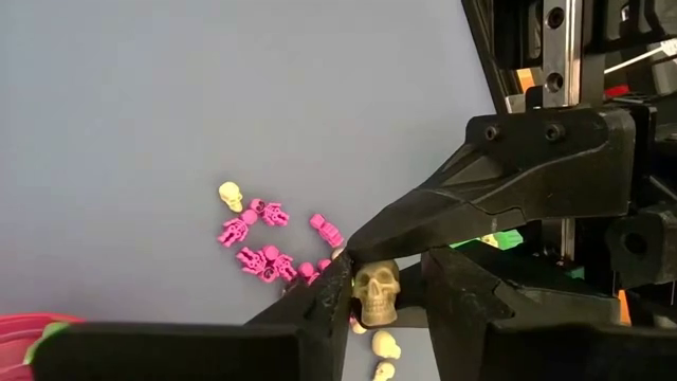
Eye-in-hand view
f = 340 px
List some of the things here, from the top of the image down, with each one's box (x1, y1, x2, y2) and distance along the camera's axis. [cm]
- pink plastic figurine: [261, 203, 289, 226], 28.3 cm
- pink plastic figurine: [217, 210, 258, 248], 26.3 cm
- pink plastic figurine: [236, 248, 267, 275], 26.8 cm
- pink plastic figurine: [273, 254, 297, 283], 28.2 cm
- pink plastic figurine: [258, 266, 279, 283], 27.3 cm

